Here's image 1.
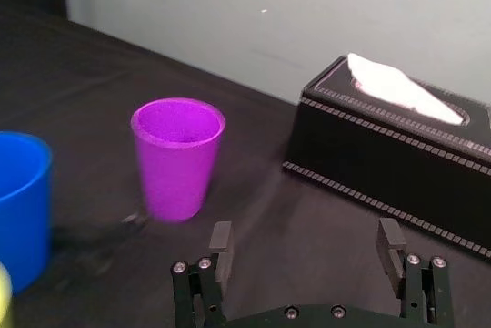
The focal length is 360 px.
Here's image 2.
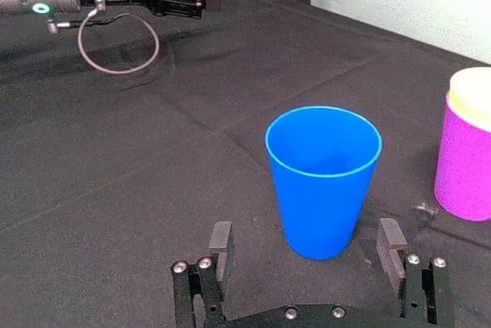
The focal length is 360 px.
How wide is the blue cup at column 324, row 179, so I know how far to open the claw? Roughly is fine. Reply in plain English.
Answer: Around 6 cm across.
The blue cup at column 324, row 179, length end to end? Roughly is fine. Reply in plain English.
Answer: That's around 9 cm.
